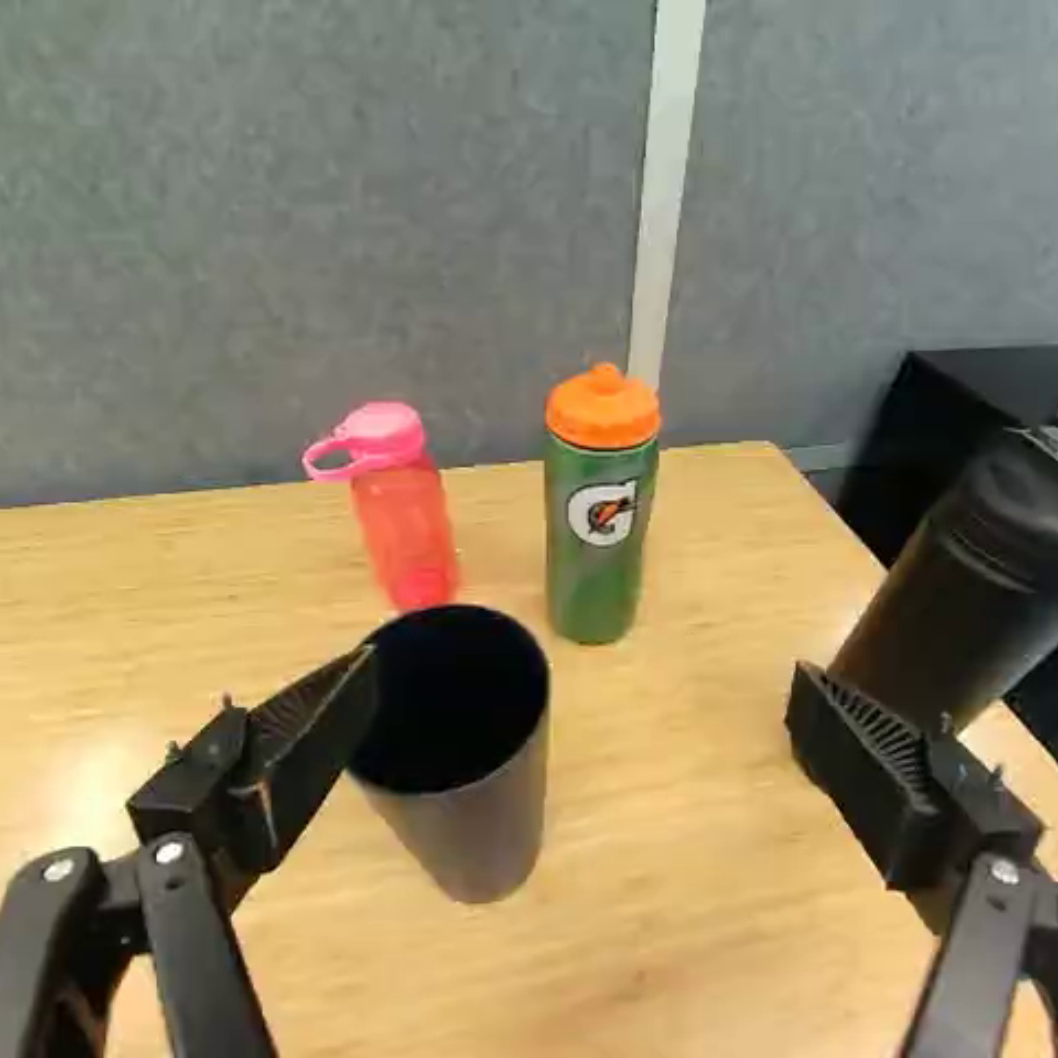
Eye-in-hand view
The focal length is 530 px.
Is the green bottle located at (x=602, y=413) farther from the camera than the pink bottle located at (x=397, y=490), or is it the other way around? The pink bottle
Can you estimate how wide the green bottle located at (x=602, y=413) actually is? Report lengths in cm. ~7.0 centimetres
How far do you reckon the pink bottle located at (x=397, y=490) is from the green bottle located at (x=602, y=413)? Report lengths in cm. ~16.2 centimetres
